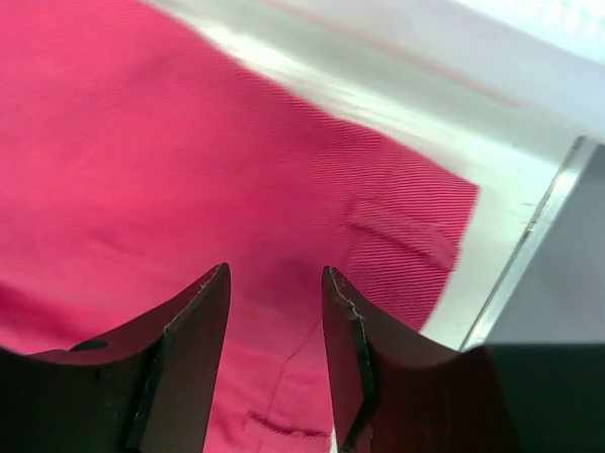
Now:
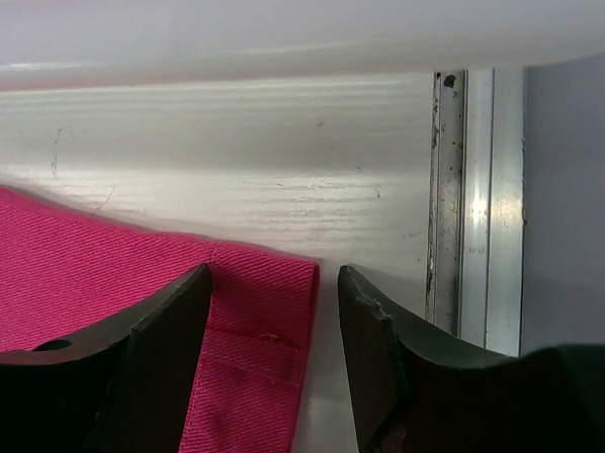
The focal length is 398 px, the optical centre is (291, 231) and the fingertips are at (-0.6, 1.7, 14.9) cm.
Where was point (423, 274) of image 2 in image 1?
[520, 232]
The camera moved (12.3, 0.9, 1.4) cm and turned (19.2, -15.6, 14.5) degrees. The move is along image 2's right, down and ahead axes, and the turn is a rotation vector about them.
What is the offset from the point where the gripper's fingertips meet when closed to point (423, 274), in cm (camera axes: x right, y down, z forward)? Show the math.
Same point in image 1: (520, 232)
Lens distortion: small
Without the rotation = (520, 232) rotated by (-19.2, 15.6, -14.5) degrees = (719, 294)
Parallax in x = 719 - 423 = 296 px
Pixels from centre = 719 - 291 = 428 px
Depth = (focal length * move right - pixels from centre * move ahead) / parallax = (398 * 12.3 - 428 * 1.4) / 296 = (4895.4 - 599.2) / 296 = 4296.2 / 296 = 14.5 cm
Right of the camera = (x - centre x) * depth / focal length = (423 - 291) * 14.5 / 398 = 4.8 cm
Down from the camera = (y - centre y) * depth / focal length = (274 - 231) * 14.5 / 398 = 1.6 cm
From the fingertips = (right, down, depth) - fingertips = (4.8, 1.6, 14.5) - (-0.6, 1.7, 14.9) = (5.4, -0.1, -0.4) cm
Between the fingers? no
